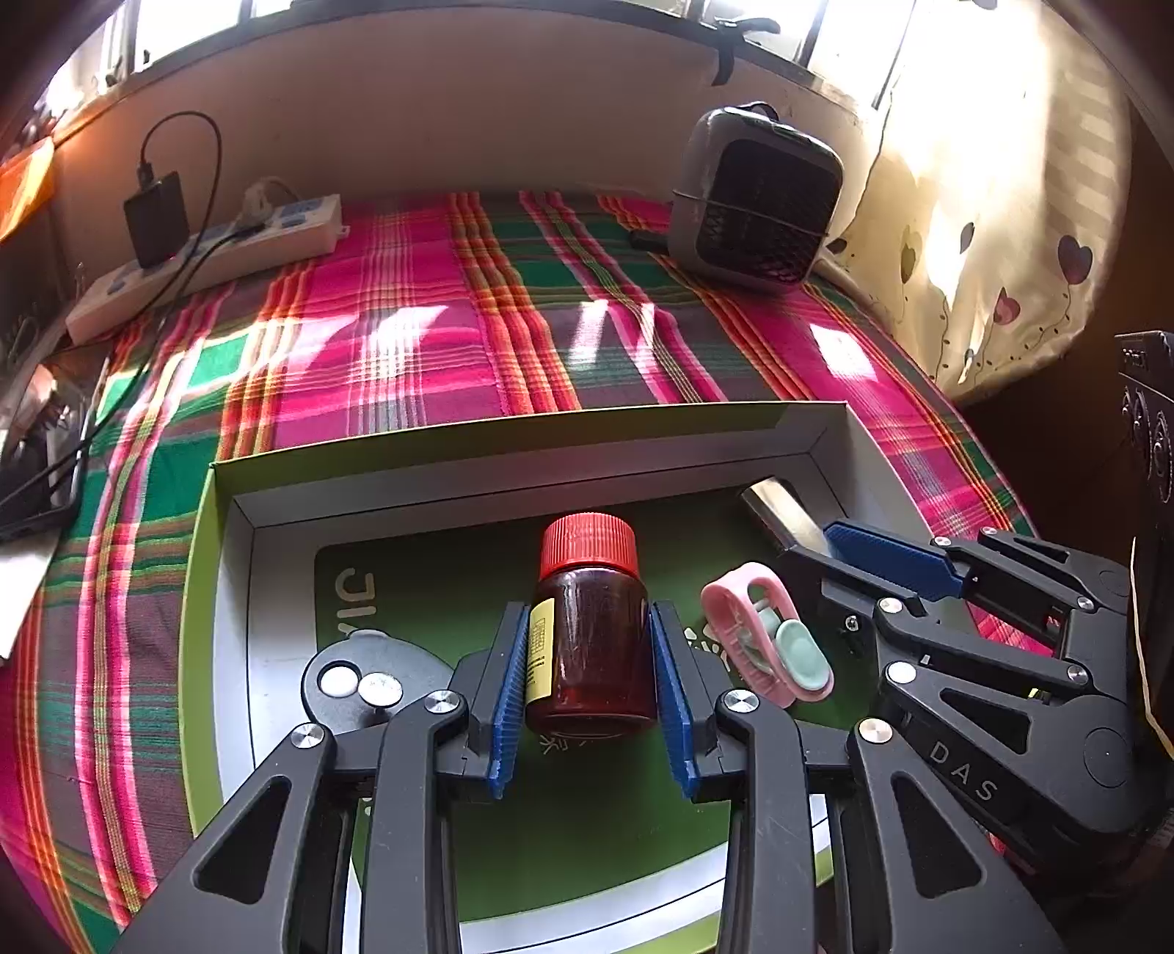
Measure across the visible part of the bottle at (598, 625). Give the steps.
Actual size ≈ 2.9 cm
Edge pixels: (530, 625), (646, 625)
Apparent size = 646 − 530 = 116 px
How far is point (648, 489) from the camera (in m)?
0.166
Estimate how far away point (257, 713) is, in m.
0.095
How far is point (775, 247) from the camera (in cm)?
26.7
